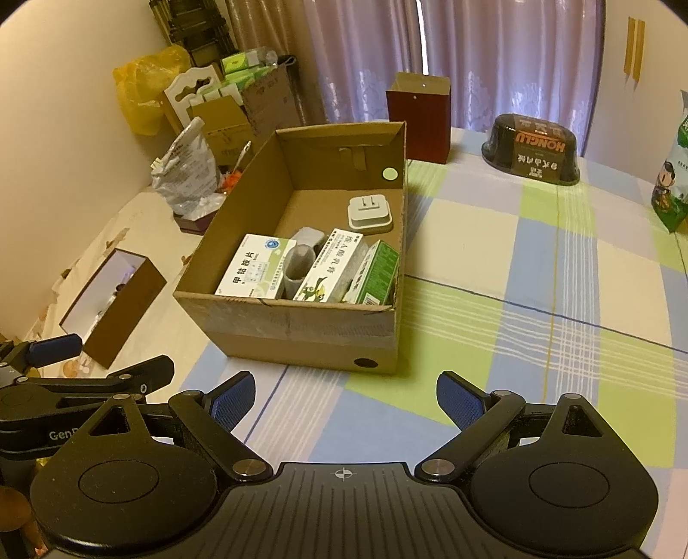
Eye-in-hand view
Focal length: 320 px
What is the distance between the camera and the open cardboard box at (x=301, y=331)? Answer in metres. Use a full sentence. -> The range from the camera to the open cardboard box at (x=301, y=331) is 0.287 m.
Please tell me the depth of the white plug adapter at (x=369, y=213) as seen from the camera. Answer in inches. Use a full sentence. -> In this image, the depth of the white plug adapter at (x=369, y=213) is roughly 17.9 in.
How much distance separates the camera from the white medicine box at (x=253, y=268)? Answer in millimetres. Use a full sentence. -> Looking through the camera, the white medicine box at (x=253, y=268) is about 371 mm away.
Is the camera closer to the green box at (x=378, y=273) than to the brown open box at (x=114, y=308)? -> Yes
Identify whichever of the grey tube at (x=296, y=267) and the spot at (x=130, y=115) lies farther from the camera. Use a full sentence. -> Measured from the camera, the farther of the grey tube at (x=296, y=267) and the spot at (x=130, y=115) is the spot at (x=130, y=115).
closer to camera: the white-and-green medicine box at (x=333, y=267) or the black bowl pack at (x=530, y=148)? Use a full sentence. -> Between the white-and-green medicine box at (x=333, y=267) and the black bowl pack at (x=530, y=148), the one that comes first in depth is the white-and-green medicine box.
